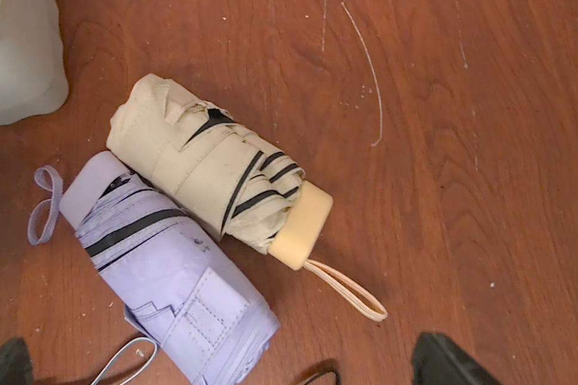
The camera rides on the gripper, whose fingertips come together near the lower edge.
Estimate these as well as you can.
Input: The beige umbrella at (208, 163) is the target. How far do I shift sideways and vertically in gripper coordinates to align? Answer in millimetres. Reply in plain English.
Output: The in-plane displacement from the gripper axis to the beige umbrella at (208, 163) amounts to 17 millimeters left and 45 millimeters down.
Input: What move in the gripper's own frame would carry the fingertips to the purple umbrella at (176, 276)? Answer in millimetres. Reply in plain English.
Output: You'd move 35 millimeters left, 92 millimeters down and 118 millimeters forward.
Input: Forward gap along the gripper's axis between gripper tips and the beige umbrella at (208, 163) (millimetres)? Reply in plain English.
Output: The beige umbrella at (208, 163) is 162 millimeters ahead.
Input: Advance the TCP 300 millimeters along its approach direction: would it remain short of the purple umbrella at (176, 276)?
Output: no
